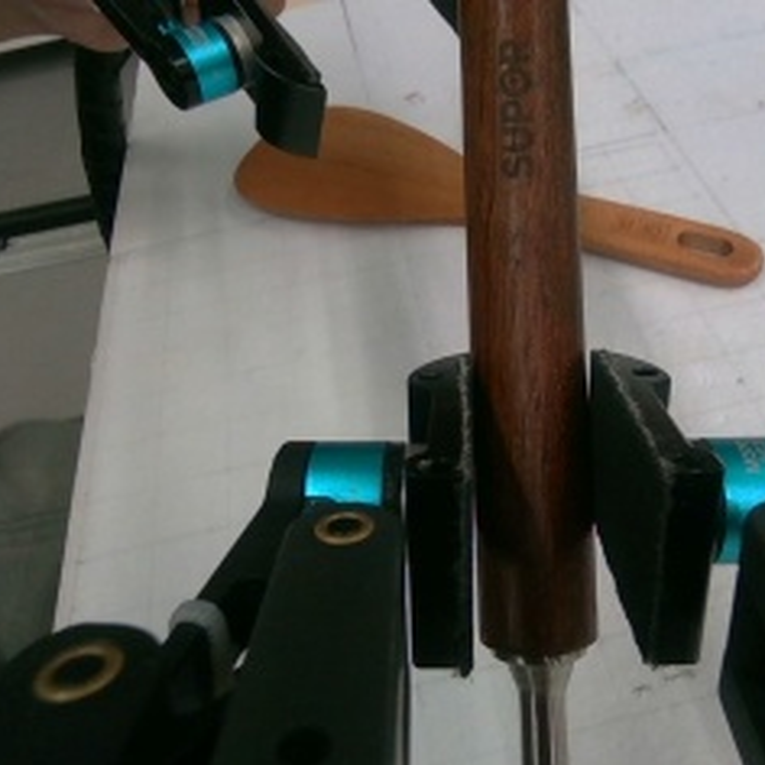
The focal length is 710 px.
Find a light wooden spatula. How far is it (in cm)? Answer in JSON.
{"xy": [380, 176], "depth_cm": 29.9}
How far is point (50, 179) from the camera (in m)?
1.476
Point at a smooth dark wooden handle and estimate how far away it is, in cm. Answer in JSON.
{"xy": [539, 623], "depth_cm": 9.1}
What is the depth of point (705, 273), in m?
0.245
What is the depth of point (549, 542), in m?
0.091
